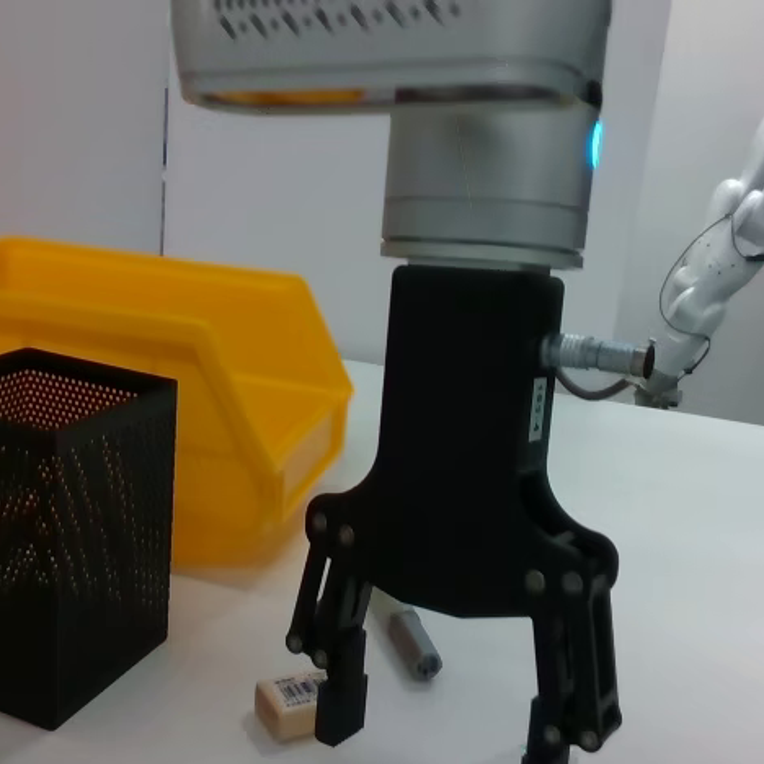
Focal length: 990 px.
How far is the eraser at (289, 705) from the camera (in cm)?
35.0
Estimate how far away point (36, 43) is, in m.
0.667
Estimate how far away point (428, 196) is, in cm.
23.5
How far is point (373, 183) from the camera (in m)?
0.823
